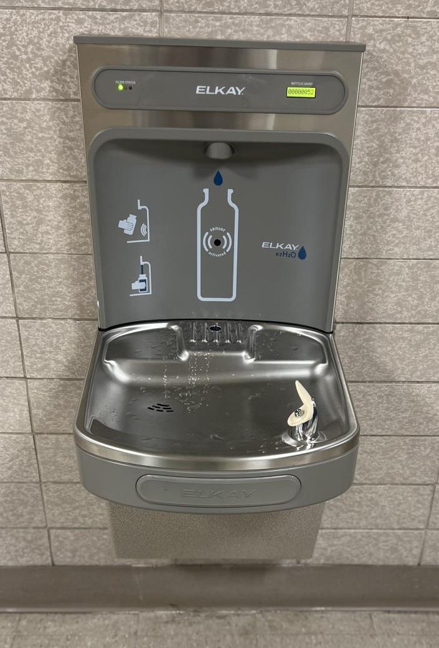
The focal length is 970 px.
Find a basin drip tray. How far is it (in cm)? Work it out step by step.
Pixel: (213, 413)
Edge pixels: (79, 413), (352, 411)
Apparent span = √((352 - 79)² + (413 - 411)²) = 273 px
True span ≈ 45.4 cm
Distance from the camera = focal length · true span / apparent span = 970 · 45.4 / 273 = 161.3 cm
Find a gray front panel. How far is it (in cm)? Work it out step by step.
Pixel: (216, 226)
Edge pixels: (94, 224), (340, 228)
Apparent span = √((340 - 94)² + (228 - 224)²) = 246 px
True span ≈ 41.7 cm
Distance from the camera = focal length · true span / apparent span = 970 · 41.7 / 246 = 164.4 cm
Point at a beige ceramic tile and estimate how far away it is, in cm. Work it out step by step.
Pixel: (254, 27)
Edge pixels: (165, 24), (344, 30)
Apparent span = √((344 - 165)² + (30 - 24)²) = 179 px
True span ≈ 29.6 cm
Distance from the camera = focal length · true span / apparent span = 970 · 29.6 / 179 = 160.4 cm
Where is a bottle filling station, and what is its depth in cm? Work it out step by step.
Pixel: (217, 272)
Edge pixels: (217, 43), (217, 512)
Apparent span = 512 - 43 = 469 px
True span ≈ 77.4 cm
Distance from the camera = focal length · true span / apparent span = 970 · 77.4 / 469 = 160.1 cm
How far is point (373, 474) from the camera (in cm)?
203.0
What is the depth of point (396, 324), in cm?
185.7
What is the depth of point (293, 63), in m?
1.521
